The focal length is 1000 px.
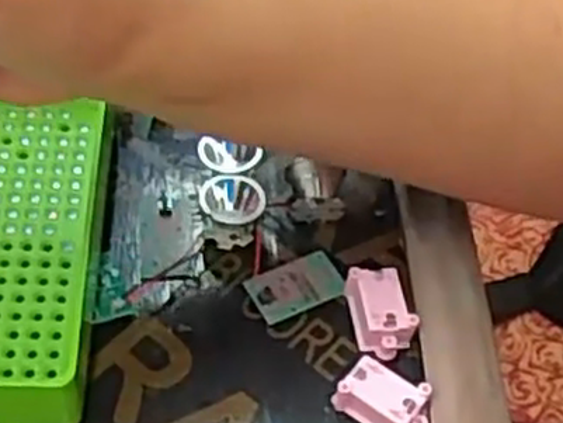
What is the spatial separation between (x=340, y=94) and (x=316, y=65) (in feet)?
0.042

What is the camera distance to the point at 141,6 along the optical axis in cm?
24.7

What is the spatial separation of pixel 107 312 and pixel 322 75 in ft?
0.379

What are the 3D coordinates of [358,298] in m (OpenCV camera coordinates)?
(0.026, 0.029, 0.341)

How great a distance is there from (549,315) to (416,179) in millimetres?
371

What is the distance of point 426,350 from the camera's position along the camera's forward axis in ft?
1.076

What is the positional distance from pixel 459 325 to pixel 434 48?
3.80 inches

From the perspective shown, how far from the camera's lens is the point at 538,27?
0.986ft

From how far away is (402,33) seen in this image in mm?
288

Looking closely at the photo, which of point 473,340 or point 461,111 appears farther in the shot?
point 473,340

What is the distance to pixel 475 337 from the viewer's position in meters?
0.335

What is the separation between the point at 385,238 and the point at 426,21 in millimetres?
102

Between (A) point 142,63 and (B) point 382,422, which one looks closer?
(A) point 142,63

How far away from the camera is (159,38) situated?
0.255m

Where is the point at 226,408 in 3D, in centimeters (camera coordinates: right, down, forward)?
(-1.8, 6.4, 32.7)

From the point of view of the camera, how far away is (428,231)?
1.181 ft

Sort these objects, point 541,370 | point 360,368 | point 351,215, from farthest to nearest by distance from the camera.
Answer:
point 541,370 → point 351,215 → point 360,368

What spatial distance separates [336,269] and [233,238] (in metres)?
0.039

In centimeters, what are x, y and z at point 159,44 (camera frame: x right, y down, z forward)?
(-3.1, -4.3, 25.6)

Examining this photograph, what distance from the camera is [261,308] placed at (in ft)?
1.131

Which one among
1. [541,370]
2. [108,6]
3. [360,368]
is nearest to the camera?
[108,6]

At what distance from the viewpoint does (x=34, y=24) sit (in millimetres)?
230

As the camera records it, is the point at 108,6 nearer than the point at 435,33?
Yes
